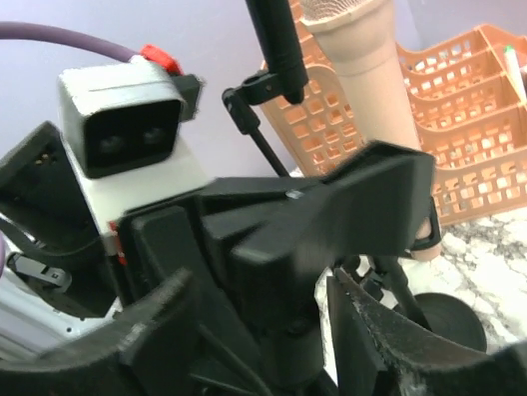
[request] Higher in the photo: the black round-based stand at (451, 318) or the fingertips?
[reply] the fingertips
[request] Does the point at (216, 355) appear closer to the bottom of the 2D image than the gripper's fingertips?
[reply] yes
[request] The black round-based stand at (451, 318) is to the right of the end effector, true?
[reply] yes
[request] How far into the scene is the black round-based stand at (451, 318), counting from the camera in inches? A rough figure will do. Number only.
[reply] 16
